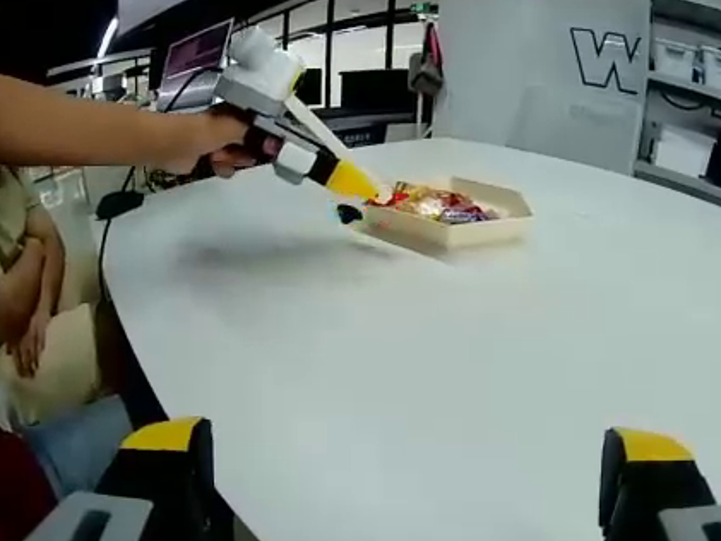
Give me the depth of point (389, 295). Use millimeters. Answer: Estimated at 296 mm.
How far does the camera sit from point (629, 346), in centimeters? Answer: The depth is 21.3 cm.
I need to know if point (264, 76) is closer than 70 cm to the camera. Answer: yes
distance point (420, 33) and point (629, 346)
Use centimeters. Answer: They're about 384.3 cm apart.
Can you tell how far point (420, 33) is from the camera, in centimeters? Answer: 310.2 cm or so.
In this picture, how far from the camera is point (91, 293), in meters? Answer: Looks like 0.480 m.
